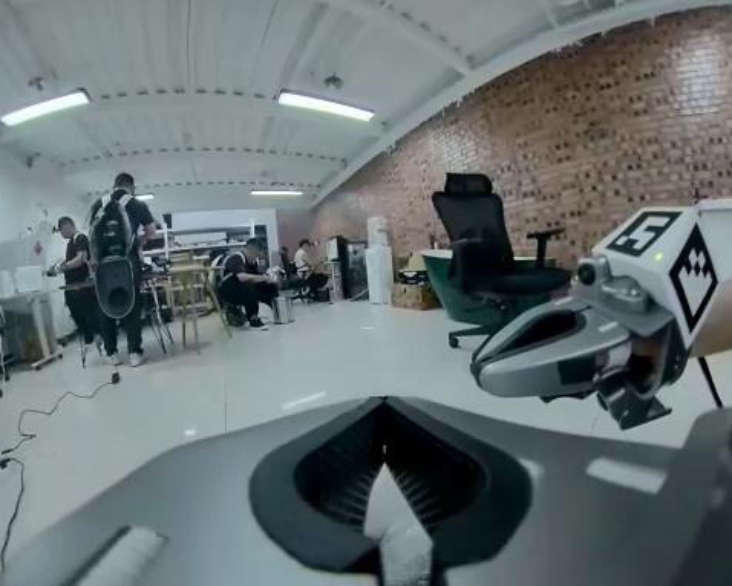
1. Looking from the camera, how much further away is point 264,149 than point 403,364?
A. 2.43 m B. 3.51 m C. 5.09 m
A
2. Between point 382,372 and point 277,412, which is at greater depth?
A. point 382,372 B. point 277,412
A
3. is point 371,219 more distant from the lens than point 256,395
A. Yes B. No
A
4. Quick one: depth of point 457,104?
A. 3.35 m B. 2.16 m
B
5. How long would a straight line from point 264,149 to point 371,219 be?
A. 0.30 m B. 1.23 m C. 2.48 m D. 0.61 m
C
